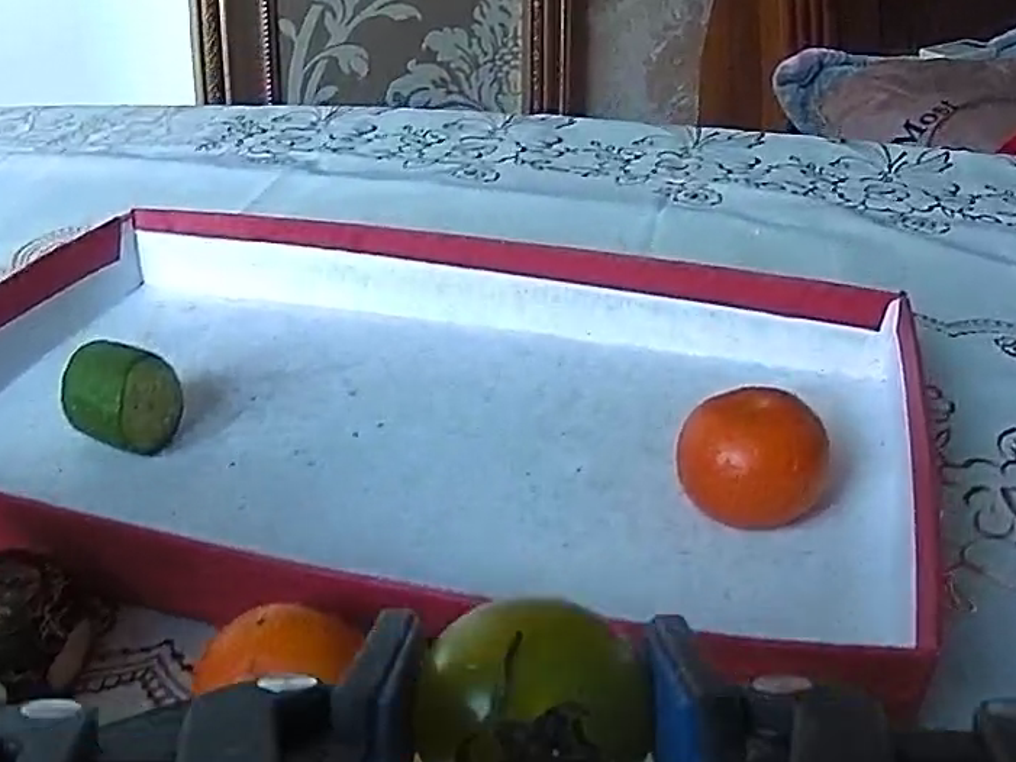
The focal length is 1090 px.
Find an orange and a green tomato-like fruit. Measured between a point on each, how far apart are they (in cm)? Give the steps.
Orange: pixel (751, 452), depth ≈ 28.8 cm
Green tomato-like fruit: pixel (534, 700), depth ≈ 12.1 cm
Offset across the image ≈ 6.1 cm
Depth offset = 28.8 - 12.1 = 16.7 cm
Straight-line distance = sqrt(offset across the image^2 + depth offset^2) = sqrt(6.1^2 + 16.7^2) = 17.8 cm
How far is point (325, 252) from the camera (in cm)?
41.7
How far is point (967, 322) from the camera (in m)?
0.43
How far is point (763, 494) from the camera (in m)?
0.29
